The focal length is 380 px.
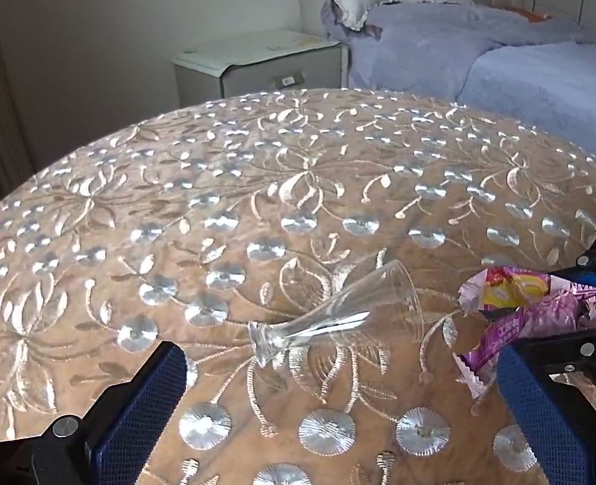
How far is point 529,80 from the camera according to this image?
768 millimetres

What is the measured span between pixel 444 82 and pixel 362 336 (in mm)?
967

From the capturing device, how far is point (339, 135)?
0.377 meters

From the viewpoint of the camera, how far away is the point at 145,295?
224 millimetres

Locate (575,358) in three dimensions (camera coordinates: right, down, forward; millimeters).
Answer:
(123, 53, 133)

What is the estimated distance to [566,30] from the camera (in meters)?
1.434

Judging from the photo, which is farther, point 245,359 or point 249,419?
point 245,359

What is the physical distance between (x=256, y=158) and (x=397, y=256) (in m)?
0.170

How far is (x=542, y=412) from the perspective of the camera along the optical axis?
7.3cm

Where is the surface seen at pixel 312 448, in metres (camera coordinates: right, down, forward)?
(0.004, 0.090, 0.151)

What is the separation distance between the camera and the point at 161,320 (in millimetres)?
209

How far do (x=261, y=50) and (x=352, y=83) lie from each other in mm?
331

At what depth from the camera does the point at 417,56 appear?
969 mm

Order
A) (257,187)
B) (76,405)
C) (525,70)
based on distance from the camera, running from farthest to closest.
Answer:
(525,70) → (257,187) → (76,405)

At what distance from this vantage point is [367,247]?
247 mm

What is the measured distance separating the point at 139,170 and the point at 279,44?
0.971 metres

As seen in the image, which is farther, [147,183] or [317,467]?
[147,183]

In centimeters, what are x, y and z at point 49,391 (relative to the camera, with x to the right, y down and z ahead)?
(-14.2, 8.2, 17.1)

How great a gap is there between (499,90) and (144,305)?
37.70 inches

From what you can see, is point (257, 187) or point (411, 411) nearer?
point (411, 411)

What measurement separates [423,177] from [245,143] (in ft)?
0.569

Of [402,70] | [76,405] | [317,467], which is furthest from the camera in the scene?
[402,70]

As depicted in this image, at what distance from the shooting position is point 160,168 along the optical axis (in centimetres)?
34.3
